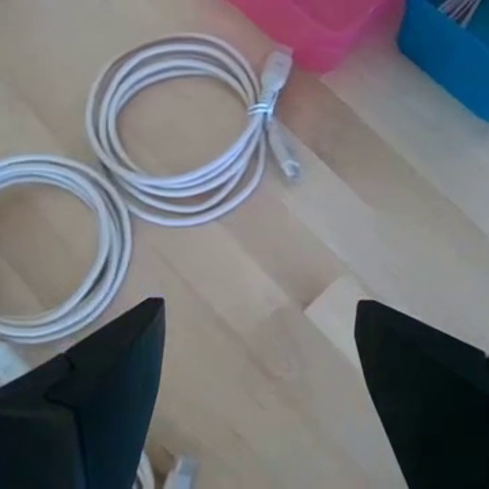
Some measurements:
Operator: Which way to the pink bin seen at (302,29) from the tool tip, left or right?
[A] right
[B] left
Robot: [A]
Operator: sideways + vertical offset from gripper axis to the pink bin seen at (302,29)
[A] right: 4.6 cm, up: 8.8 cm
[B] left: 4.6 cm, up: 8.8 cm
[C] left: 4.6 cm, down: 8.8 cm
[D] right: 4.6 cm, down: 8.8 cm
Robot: [A]
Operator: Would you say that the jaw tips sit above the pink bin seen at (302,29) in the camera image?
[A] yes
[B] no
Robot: [B]
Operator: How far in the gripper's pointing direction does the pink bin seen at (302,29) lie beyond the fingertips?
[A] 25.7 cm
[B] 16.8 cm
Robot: [A]
